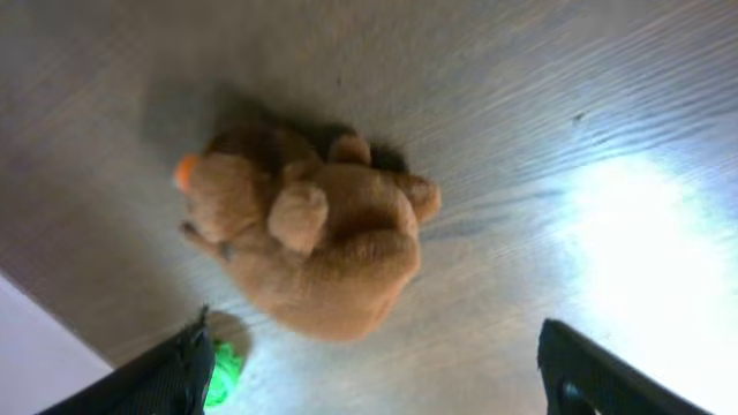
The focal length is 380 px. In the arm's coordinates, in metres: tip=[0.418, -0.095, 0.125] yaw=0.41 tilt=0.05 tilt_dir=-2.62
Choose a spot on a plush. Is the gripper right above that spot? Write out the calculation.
Plush: pixel (311, 241)
Where the gripper would land: (374, 219)
Offset right in the image ~ -0.024 m
Offset up in the image ~ -0.005 m
Image right, in the arm's axes = (cos(yaw), sin(yaw)) = (cos(0.41), sin(0.41)) = (0.917, 0.399)
Image up, in the arm's axes = (-sin(yaw), cos(yaw)) = (-0.399, 0.917)
Move = offset right * image right + offset up * image up = -0.024 * (0.917, 0.399) + (-0.005) * (-0.399, 0.917) = (-0.020, -0.014) m
New position = tip + move = (0.418, -0.095) + (-0.020, -0.014) = (0.398, -0.109) m
Length of the move = sqrt((-0.020)**2 + (-0.014)**2) = 0.024 m
Lined up (within 0.02 m)? 0.024 >= 0.02, so no
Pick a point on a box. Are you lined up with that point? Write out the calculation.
Box: pixel (34, 345)
Where the gripper would land: (374, 219)
Offset right in the image ~ -0.267 m
Offset up in the image ~ -0.152 m
Image right, in the arm's axes = (cos(yaw), sin(yaw)) = (cos(0.41), sin(0.41)) = (0.917, 0.399)
Image up, in the arm's axes = (-sin(yaw), cos(yaw)) = (-0.399, 0.917)
Move = offset right * image right + offset up * image up = -0.267 * (0.917, 0.399) + (-0.152) * (-0.399, 0.917) = (-0.184, -0.246) m
New position = tip + move = (0.418, -0.095) + (-0.184, -0.246) = (0.234, -0.341) m
Length of the move = sqrt((-0.184)**2 + (-0.246)**2) = 0.307 m
Lined up (within 0.02 m)? 0.307 >= 0.02, so no
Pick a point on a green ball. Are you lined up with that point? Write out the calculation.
Green ball: pixel (225, 371)
Where the gripper would land: (374, 219)
Offset right in the image ~ -0.105 m
Offset up in the image ~ -0.149 m
Image right, in the arm's axes = (cos(yaw), sin(yaw)) = (cos(0.41), sin(0.41)) = (0.917, 0.399)
Image up, in the arm's axes = (-sin(yaw), cos(yaw)) = (-0.399, 0.917)
Move = offset right * image right + offset up * image up = -0.105 * (0.917, 0.399) + (-0.149) * (-0.399, 0.917) = (-0.037, -0.179) m
New position = tip + move = (0.418, -0.095) + (-0.037, -0.179) = (0.381, -0.274) m
Length of the move = sqrt((-0.037)**2 + (-0.179)**2) = 0.183 m
Lined up (within 0.02 m)? 0.183 >= 0.02, so no
